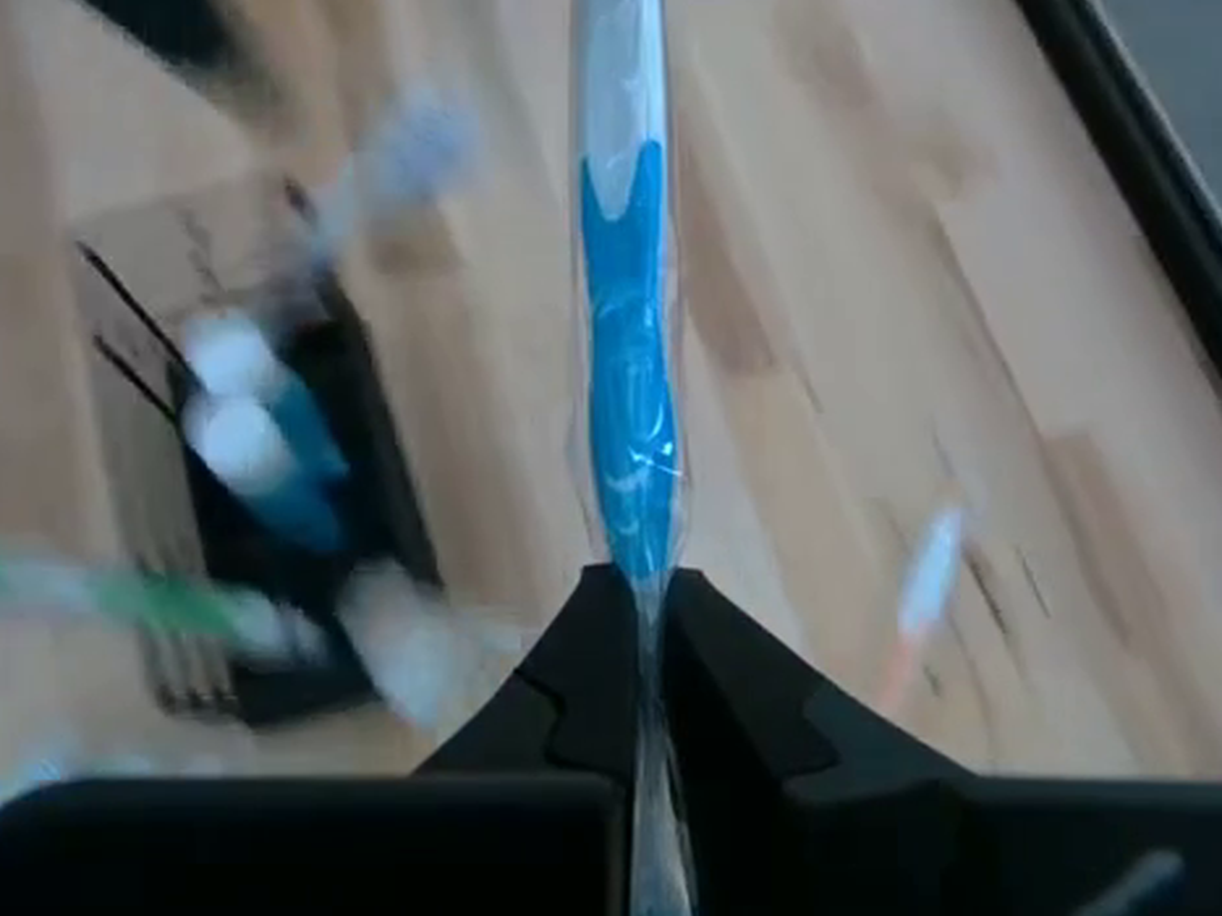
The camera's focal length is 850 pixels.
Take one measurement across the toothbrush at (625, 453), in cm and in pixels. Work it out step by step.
Real size ≈ 1.1 cm
Edges: (592, 455), (679, 452)
Apparent size = sqrt((679 - 592)^2 + (455 - 452)^2) = 87 px
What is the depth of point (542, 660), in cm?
7.8
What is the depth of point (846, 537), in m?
0.35
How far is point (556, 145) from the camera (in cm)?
40.3
